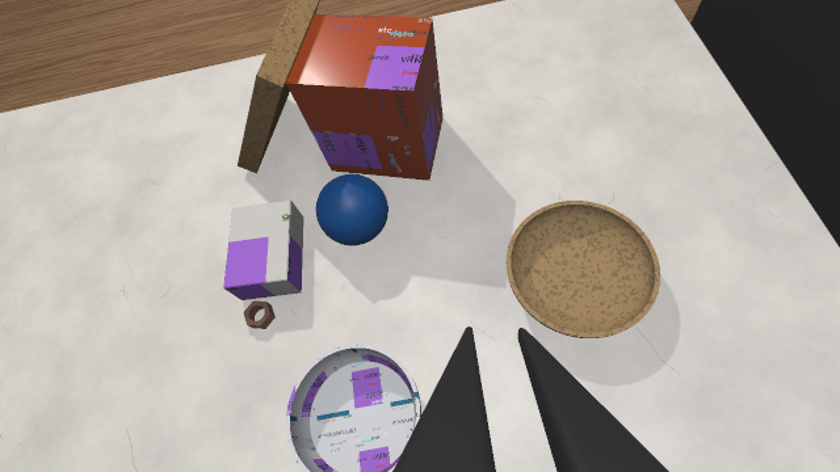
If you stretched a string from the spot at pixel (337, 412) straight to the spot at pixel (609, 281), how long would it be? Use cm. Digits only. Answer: 21.5
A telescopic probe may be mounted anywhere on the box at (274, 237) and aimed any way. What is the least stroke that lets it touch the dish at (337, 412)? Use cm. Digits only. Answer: 6.5
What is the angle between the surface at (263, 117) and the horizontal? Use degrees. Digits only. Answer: 90
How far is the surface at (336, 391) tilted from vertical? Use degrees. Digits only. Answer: 90
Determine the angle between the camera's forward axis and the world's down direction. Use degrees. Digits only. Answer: 27
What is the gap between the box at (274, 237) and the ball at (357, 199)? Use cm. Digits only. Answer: 2.2
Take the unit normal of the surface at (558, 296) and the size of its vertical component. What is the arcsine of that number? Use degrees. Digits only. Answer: 90
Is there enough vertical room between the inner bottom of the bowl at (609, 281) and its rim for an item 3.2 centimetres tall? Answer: No.
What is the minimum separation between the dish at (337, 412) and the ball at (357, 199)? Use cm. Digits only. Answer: 7.9
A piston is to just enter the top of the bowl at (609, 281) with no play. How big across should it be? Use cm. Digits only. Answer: 9.7
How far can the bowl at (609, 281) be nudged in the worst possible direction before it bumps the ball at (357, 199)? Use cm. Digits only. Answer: 9.6
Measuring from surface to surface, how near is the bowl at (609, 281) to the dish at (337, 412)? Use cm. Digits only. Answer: 8.9
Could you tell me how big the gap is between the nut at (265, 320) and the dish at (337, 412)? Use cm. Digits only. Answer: 6.2
